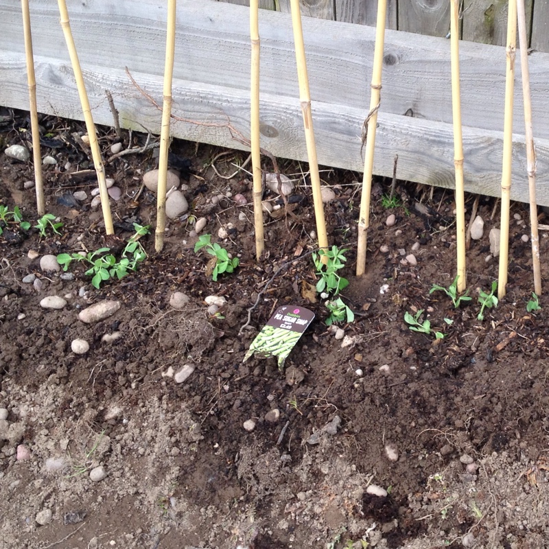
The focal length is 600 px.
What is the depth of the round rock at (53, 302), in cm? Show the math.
Edge pixels: (39, 302), (67, 303)
Real size: about 11.6 cm
Apparent size = sqrt((67 - 39)^2 + (303 - 302)^2) = 28 px
Distance = focal length * real size / apparent size = 600 * 11.6 / 28 = 248.6 cm
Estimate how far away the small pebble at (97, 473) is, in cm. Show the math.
Edge pixels: (89, 474), (106, 474)
Real size: about 6.2 cm
Apparent size = 106 - 89 = 17 px
Distance = focal length * real size / apparent size = 600 * 6.2 / 17 = 218.8 cm
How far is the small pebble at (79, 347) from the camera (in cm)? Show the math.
Edge pixels: (70, 346), (89, 346)
Real size: about 7.5 cm
Apparent size = 89 - 70 = 19 px
Distance = focal length * real size / apparent size = 600 * 7.5 / 19 = 236.8 cm
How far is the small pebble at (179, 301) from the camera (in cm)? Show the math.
Edge pixels: (168, 300), (188, 300)
Real size: about 8.3 cm
Apparent size = 188 - 168 = 20 px
Distance = focal length * real size / apparent size = 600 * 8.3 / 20 = 249.0 cm
